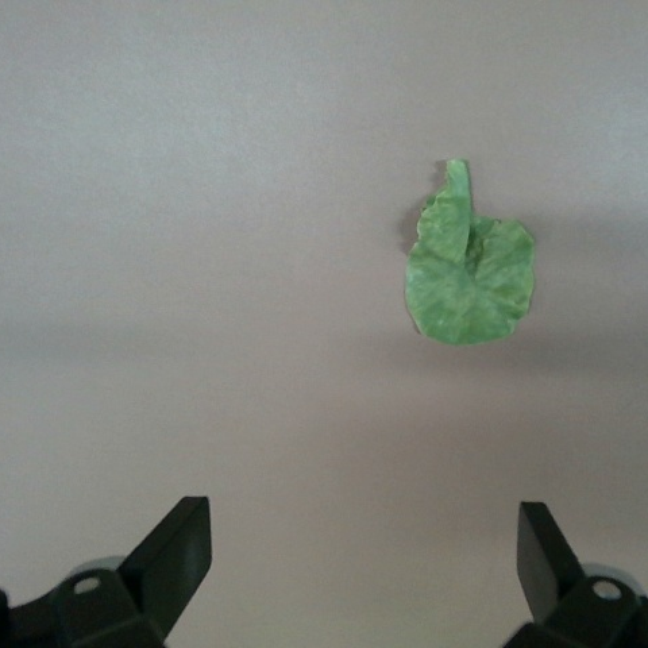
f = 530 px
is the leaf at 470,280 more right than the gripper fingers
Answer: yes
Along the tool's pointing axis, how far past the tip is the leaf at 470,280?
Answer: 26.6 cm
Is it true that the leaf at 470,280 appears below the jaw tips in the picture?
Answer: no
